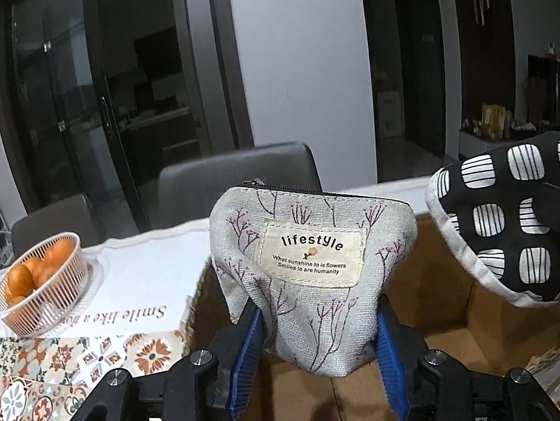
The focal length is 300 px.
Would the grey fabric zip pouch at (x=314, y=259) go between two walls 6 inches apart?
yep
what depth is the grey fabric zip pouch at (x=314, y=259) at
4.8 inches
